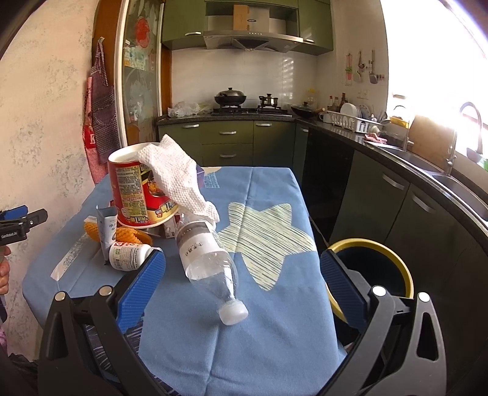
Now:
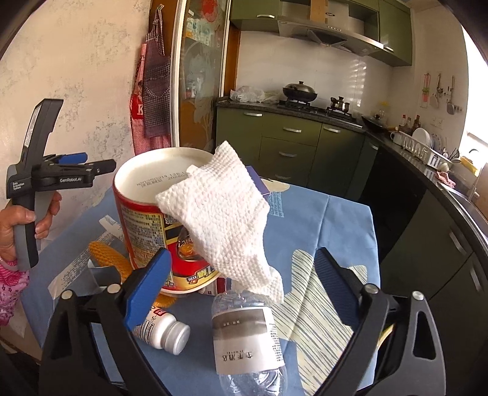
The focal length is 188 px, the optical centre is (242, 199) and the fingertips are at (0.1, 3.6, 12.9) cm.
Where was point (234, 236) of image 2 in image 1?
[177, 176]
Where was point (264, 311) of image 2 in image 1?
[206, 223]
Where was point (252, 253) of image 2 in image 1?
[189, 186]
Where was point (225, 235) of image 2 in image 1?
[172, 176]
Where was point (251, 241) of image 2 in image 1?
[187, 179]
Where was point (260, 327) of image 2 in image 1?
[204, 230]
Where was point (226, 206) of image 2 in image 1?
[170, 160]
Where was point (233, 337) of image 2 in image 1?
[188, 238]
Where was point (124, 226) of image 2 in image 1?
[117, 182]
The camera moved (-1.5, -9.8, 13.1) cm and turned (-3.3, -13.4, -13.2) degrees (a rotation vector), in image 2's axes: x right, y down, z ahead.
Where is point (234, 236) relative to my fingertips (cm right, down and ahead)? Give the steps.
Match in image 1: (177, 176)
Lens distortion: small
Corrected for the turn = (177, 176) rotated by (3.3, 13.4, 13.2) degrees = (230, 157)
Parallax in y = 157 - 236 = -79 px
Pixels from centre = 157 - 199 = -42 px
Depth = (focal length * move down - pixels from centre * move ahead) / parallax = (188 * (-9.8) - (-42) * 13.1) / (-79) = (-1842.4 - (-550.2)) / (-79) = -1292.2 / (-79) = 16.4 cm
Right of the camera = (x - centre x) * depth / focal length = (234 - 242) * 16.4 / 188 = -0.7 cm
Down from the camera = (y - centre y) * depth / focal length = (236 - 199) * 16.4 / 188 = 3.2 cm
Offset = (right, down, depth) - fingertips = (-0.7, 3.2, 16.4) - (0.1, 3.6, 12.9) = (-0.8, -0.4, 3.5) cm
Would closing now pinch that exact spot? no
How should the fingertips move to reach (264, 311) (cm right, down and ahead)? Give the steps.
Match in image 1: (206, 223)
Lens distortion: too large to triangulate
Depth: about 16.1 cm
Right of the camera: about 2.2 cm
Down from the camera: about 11.0 cm
Offset = (right, down, depth) - fingertips = (2.2, 11.0, 16.1) - (0.1, 3.6, 12.9) = (2.1, 7.4, 3.2) cm
Would closing now pinch that exact spot? no
